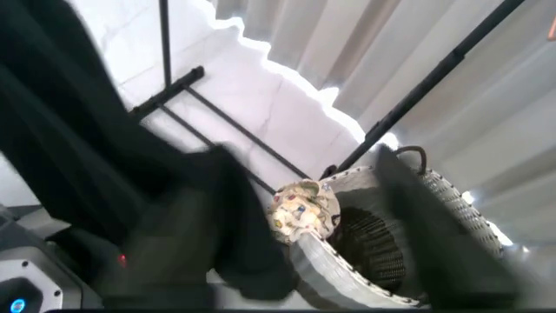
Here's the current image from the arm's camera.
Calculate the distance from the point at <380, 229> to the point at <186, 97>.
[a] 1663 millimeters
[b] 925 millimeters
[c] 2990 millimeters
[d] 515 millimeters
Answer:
b
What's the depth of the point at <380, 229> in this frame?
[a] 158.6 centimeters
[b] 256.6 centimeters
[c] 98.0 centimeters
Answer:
c
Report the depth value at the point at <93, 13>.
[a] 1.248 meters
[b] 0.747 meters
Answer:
a
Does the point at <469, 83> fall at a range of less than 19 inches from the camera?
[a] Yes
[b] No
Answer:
b
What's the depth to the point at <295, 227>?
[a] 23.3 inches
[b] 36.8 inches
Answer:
a
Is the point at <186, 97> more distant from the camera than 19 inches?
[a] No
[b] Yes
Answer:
b
